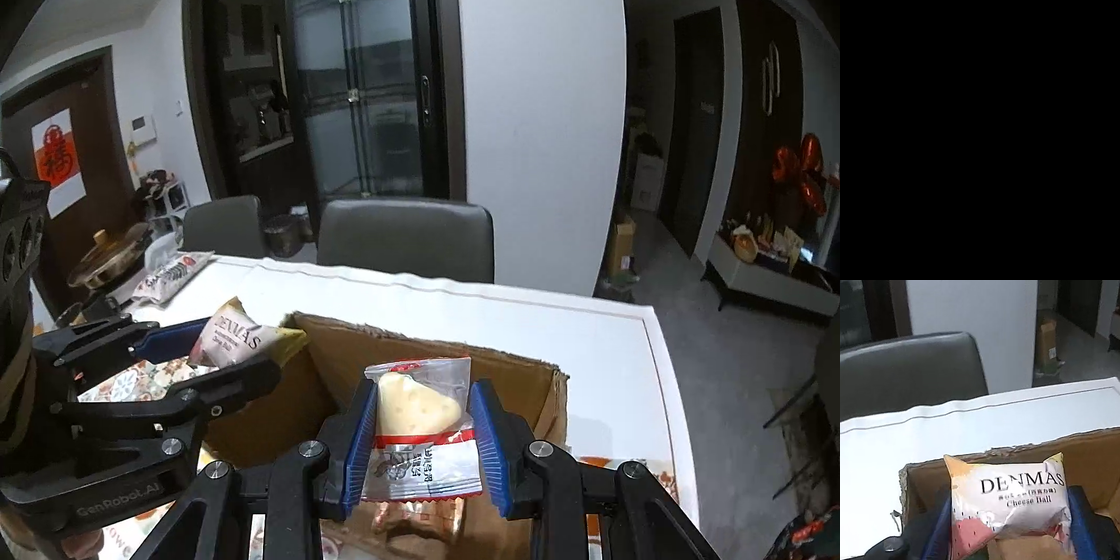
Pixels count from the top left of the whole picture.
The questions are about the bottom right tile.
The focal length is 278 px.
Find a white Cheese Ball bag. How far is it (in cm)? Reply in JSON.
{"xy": [1013, 499], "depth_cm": 10.4}
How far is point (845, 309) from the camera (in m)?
1.052
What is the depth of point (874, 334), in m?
1.155
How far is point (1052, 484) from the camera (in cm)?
10.8
